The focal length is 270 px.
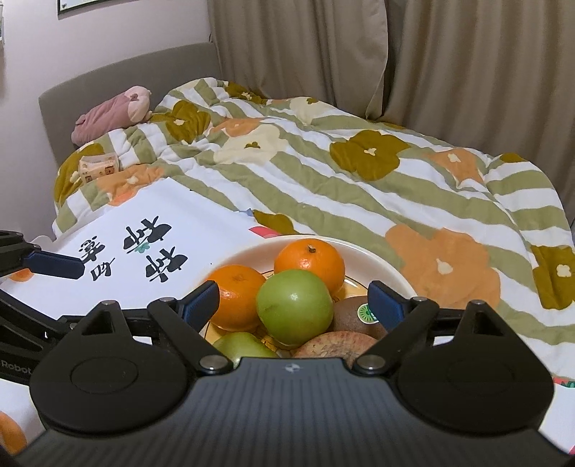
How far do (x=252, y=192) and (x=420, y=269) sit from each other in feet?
1.527

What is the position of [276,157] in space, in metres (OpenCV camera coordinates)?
(-0.045, -0.199, 0.806)

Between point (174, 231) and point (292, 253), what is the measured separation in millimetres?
180

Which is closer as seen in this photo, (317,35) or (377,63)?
(377,63)

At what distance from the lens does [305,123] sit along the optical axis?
111.6cm

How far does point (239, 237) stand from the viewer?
0.311 meters

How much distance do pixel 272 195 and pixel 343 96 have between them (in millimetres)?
685

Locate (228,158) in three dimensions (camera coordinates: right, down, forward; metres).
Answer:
(-0.208, -0.210, 0.858)

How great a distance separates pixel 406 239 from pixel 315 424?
553 mm

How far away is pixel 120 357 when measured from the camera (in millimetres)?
50

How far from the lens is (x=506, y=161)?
27.79 inches

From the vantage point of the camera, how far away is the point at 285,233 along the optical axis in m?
0.592

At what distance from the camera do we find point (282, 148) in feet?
2.830

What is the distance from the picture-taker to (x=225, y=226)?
329mm

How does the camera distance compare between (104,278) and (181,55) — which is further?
(181,55)

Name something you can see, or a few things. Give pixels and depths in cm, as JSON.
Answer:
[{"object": "small snack packet", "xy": [99, 167], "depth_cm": 74.6}, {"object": "pink plush toy", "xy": [111, 115], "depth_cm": 86.4}, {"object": "reddish apple", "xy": [334, 345], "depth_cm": 13.9}, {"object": "kiwi", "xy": [350, 318], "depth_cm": 18.0}, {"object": "cream bowl", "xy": [376, 260], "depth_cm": 23.1}]

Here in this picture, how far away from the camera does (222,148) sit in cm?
91.8

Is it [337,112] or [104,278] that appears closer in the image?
[104,278]
